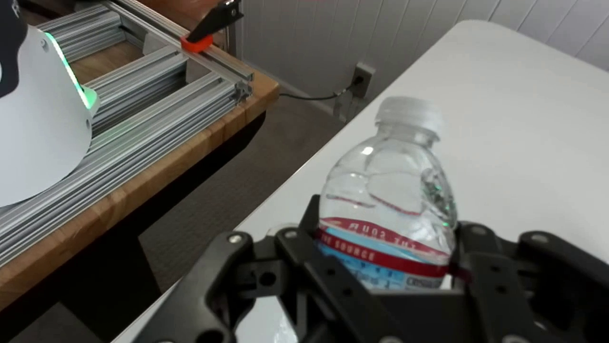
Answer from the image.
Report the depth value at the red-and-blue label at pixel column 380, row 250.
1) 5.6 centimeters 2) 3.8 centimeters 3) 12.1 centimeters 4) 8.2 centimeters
3) 12.1 centimeters
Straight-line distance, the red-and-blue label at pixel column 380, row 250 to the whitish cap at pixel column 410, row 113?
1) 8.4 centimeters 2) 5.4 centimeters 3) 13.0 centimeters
2) 5.4 centimeters
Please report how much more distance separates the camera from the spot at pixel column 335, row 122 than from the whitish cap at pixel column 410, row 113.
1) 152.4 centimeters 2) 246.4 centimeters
1) 152.4 centimeters
